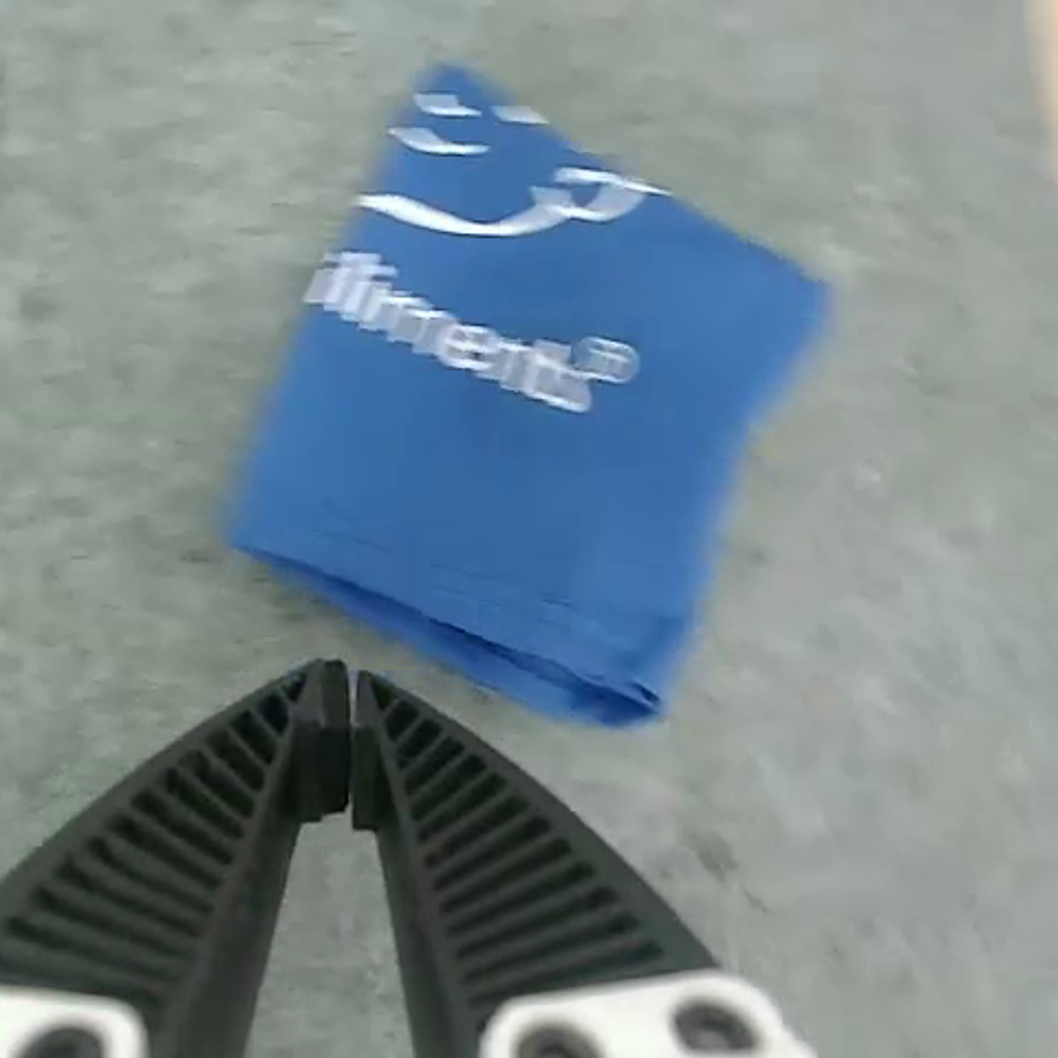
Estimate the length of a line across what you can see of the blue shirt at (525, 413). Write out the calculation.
Actual span ≈ 15.2 cm
Opposite edges: (410, 641), (642, 182)
Apparent span = √((642 − 410)² + (641 − 182)²) = 514 px
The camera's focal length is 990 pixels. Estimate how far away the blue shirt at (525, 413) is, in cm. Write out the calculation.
Depth = focal length × actual span / apparent span = 990 × 15.2 / 514 = 29.3 cm
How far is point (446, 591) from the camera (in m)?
0.27
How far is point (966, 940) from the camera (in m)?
0.34
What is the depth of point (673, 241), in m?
0.30
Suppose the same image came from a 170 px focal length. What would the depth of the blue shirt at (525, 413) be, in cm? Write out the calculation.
Depth = focal length × actual span / apparent span = 170 × 15.2 / 514 = 5.0 cm
